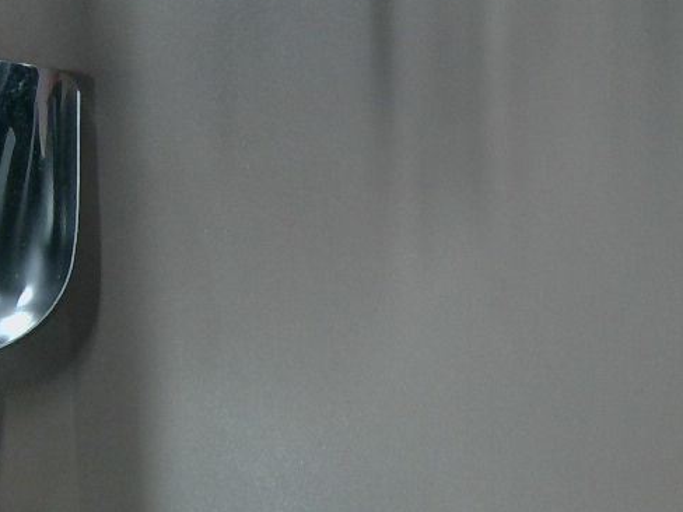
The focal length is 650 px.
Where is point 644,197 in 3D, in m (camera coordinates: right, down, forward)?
(0.147, -0.028, 0.324)

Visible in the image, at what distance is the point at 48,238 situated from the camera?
0.900 feet

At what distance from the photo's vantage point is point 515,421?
1.047ft

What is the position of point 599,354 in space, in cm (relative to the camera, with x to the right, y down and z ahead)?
(12.6, 4.8, 32.4)

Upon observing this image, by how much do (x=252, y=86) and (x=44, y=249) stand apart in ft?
0.393

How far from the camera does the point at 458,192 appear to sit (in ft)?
1.028

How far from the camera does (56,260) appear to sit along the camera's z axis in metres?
0.275

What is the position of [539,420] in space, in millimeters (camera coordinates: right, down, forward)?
(97, 80, 321)

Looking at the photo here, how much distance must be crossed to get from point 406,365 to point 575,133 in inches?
5.45

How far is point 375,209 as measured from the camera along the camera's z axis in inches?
12.19

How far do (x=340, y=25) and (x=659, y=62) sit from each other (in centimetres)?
15.6

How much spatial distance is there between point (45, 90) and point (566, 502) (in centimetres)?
31.3

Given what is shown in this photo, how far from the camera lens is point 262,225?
1.000ft

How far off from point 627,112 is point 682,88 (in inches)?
1.18

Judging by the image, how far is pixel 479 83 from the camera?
1.027 feet

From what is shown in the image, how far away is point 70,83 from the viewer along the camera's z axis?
29.0 cm

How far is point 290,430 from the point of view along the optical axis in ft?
1.010

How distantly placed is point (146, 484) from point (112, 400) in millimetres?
43
